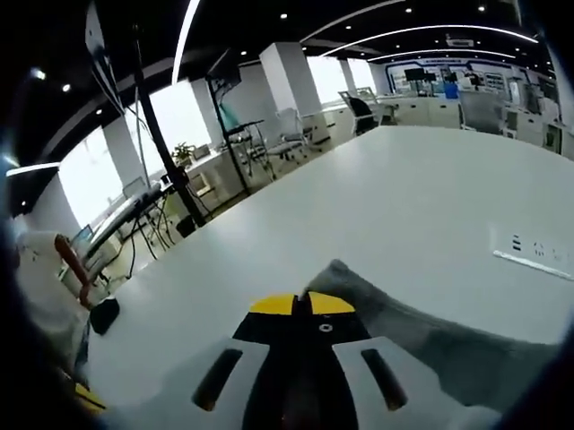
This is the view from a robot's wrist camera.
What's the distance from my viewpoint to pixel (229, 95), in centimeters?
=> It's 372.6 centimeters away.
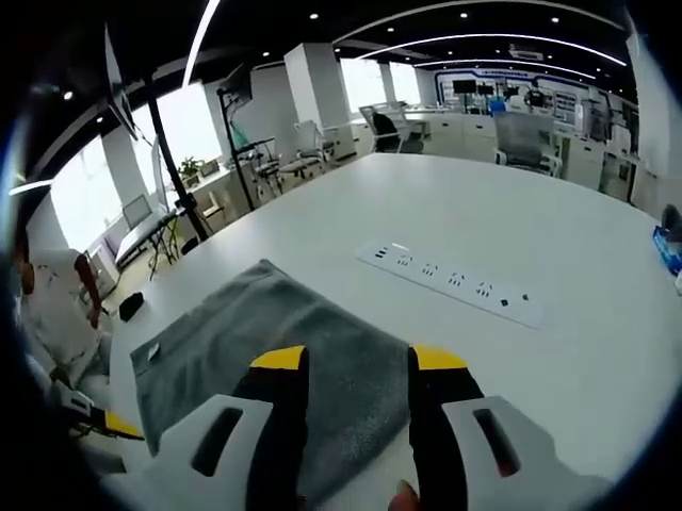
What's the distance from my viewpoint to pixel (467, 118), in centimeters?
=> It's 187.1 centimeters away.
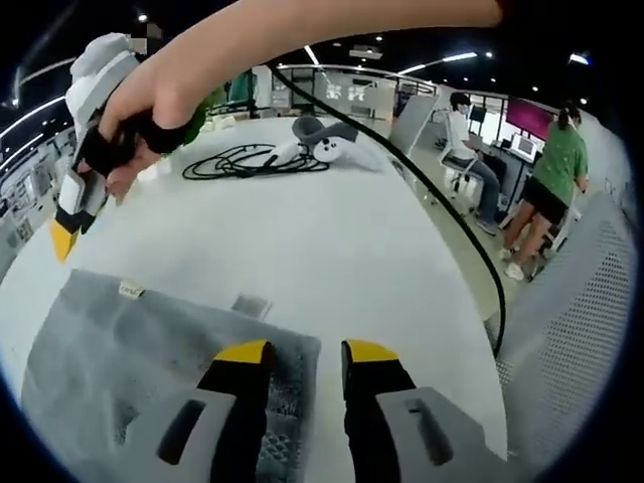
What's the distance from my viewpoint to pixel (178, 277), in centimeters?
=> It's 16.7 centimeters away.
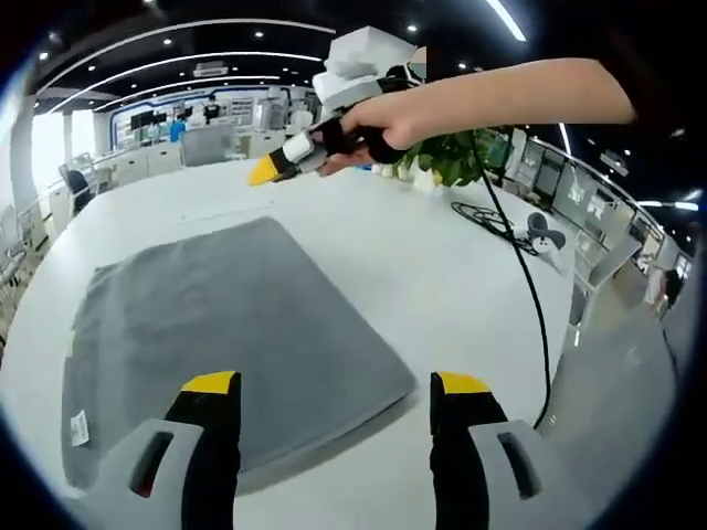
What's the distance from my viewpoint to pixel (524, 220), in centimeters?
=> It's 78.3 centimeters away.
